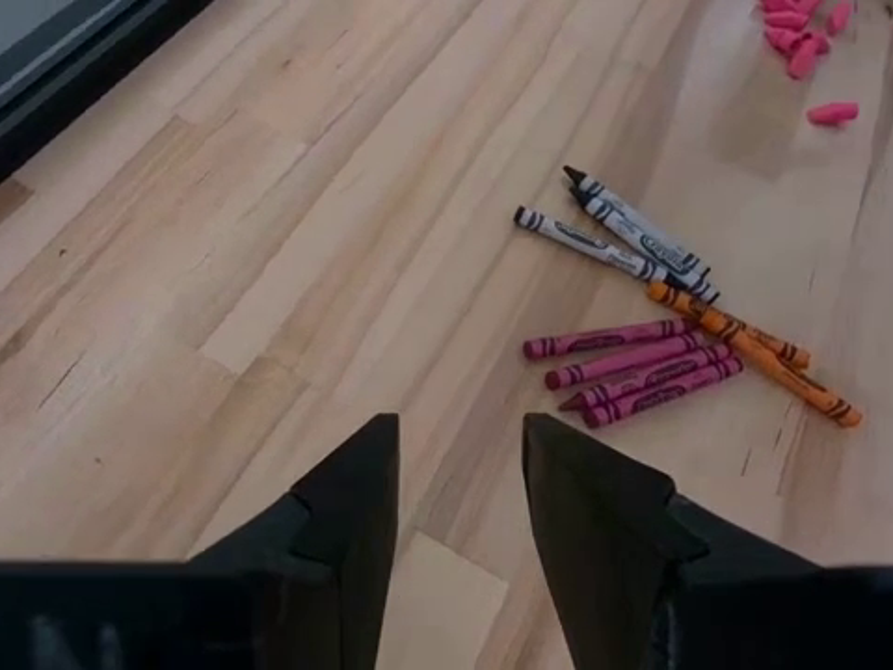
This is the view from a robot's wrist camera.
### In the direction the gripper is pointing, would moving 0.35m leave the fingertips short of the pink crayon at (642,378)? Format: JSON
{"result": false}

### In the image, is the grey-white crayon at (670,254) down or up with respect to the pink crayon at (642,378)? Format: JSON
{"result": "up"}

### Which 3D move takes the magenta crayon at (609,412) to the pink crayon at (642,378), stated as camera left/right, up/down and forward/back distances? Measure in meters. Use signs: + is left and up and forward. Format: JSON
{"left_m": -0.018, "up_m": 0.014, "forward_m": 0.009}

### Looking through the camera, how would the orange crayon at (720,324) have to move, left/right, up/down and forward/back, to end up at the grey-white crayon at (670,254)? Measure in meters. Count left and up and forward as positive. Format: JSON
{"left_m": 0.015, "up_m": 0.036, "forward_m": 0.021}

